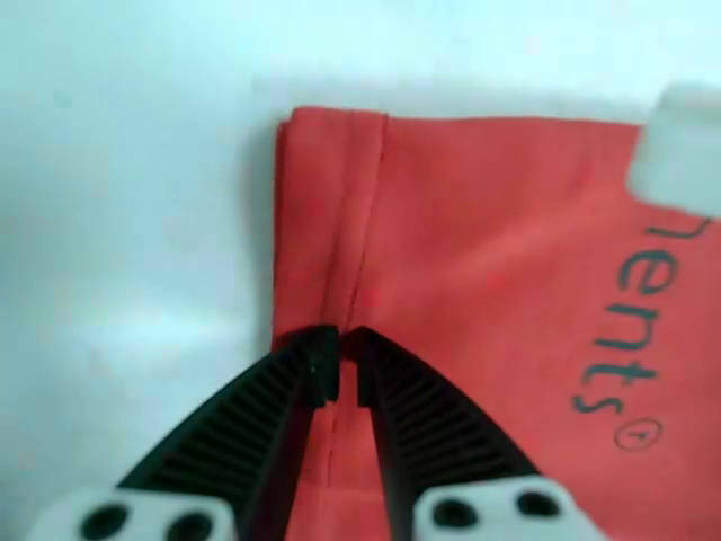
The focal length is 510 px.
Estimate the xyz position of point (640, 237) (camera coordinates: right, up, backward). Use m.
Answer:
(0.072, 0.009, -0.131)

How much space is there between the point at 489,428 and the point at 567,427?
0.075 metres

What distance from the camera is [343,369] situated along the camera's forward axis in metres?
0.139

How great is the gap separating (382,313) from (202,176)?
0.057 meters

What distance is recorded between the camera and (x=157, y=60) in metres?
0.112

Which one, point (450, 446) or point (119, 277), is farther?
point (119, 277)

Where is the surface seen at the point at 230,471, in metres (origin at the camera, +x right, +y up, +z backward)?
(-0.022, -0.033, -0.084)

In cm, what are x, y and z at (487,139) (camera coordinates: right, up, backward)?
(3.0, 3.1, -11.9)

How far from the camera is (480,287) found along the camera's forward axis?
134 millimetres

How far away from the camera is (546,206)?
0.126m

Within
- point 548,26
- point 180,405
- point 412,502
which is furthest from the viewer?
point 180,405

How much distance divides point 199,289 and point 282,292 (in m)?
0.022

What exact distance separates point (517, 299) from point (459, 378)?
2.8 cm

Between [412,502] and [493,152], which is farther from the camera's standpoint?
[493,152]

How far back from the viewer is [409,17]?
10.9 centimetres

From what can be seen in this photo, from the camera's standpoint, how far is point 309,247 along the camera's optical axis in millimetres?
126

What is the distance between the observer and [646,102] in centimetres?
11.6

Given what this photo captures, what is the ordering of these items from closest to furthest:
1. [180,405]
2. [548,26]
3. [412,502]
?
[412,502] < [548,26] < [180,405]

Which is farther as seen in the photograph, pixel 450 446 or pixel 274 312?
pixel 274 312

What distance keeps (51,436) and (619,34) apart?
18.0cm

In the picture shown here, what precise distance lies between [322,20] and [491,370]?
0.099 m

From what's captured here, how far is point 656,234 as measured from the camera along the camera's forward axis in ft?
0.430

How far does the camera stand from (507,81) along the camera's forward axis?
11.4cm
